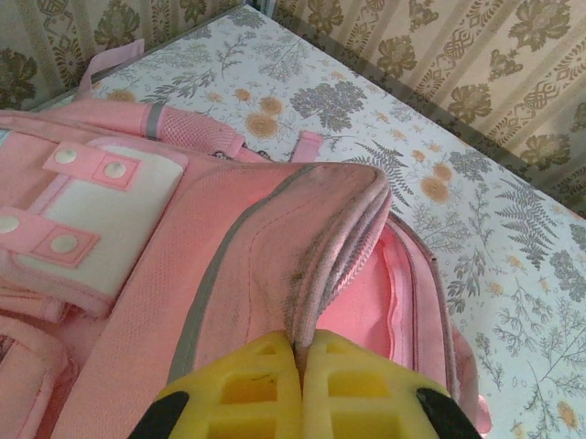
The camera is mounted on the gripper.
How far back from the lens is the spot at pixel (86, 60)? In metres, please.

0.407 metres.

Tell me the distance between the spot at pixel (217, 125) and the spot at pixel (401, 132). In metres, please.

0.293 metres.

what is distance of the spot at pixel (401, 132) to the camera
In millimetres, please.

510 millimetres.

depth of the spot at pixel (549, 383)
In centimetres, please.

36.1 centimetres.

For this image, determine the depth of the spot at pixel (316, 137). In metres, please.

0.453 metres.

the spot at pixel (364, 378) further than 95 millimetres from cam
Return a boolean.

False

